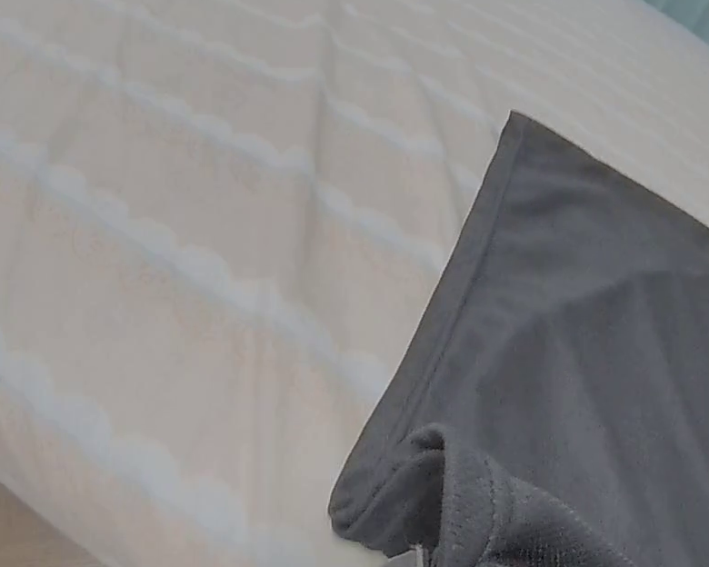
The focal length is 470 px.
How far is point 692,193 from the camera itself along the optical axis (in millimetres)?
342

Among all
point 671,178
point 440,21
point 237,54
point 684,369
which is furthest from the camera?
point 440,21

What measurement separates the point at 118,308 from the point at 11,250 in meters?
0.059

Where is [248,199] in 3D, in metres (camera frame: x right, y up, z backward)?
(-0.050, 0.039, -0.222)

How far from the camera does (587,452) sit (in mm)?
177

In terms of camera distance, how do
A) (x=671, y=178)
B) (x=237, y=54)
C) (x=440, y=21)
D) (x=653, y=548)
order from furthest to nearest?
(x=440, y=21) → (x=671, y=178) → (x=237, y=54) → (x=653, y=548)

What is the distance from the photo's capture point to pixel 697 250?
0.281m

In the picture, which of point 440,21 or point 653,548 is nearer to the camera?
point 653,548

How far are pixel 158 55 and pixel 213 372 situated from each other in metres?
0.222

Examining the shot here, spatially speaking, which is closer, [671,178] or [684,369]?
[684,369]

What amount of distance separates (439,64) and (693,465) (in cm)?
32.7

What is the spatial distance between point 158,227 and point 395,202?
11.6 cm

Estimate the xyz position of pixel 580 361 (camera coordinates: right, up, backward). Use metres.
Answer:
(0.106, -0.036, -0.204)

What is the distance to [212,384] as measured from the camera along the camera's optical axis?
168 mm

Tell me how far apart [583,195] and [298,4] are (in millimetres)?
278

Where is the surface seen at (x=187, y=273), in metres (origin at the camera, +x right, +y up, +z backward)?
(-0.068, 0.004, -0.192)

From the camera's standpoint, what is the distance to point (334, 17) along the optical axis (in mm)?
367

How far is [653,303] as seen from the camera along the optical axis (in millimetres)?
239

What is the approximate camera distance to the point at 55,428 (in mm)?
153

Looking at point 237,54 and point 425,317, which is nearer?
point 425,317

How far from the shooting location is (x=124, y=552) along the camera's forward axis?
0.152 meters

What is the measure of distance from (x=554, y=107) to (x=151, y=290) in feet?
1.112

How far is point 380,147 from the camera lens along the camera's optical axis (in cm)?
27.0
